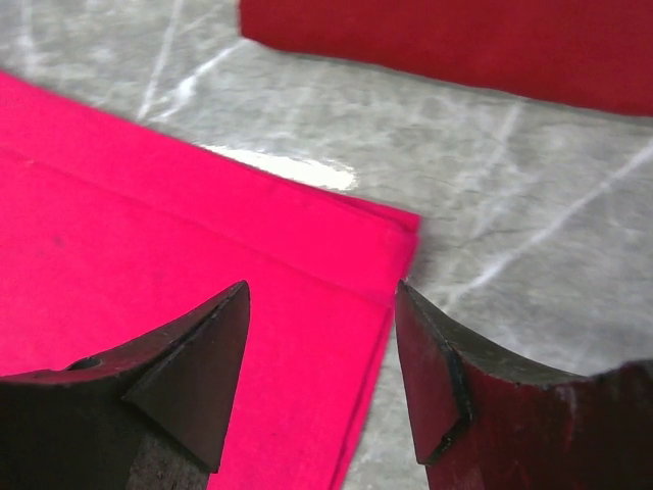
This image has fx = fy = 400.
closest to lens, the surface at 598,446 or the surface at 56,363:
the surface at 598,446
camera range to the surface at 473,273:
216mm
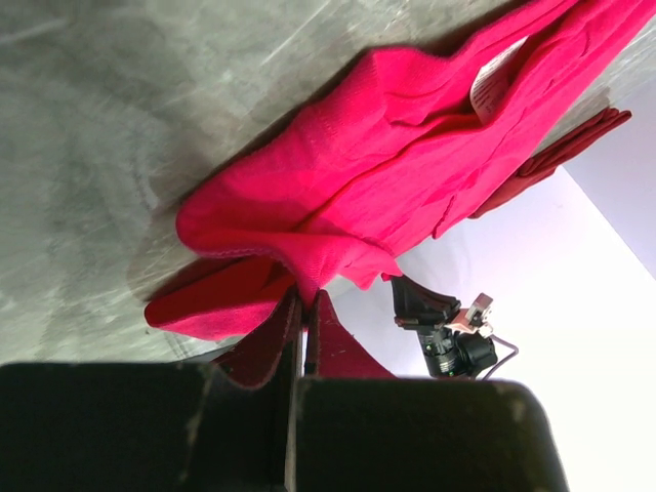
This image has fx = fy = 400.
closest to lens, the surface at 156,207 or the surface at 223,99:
the surface at 223,99
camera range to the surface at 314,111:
115mm
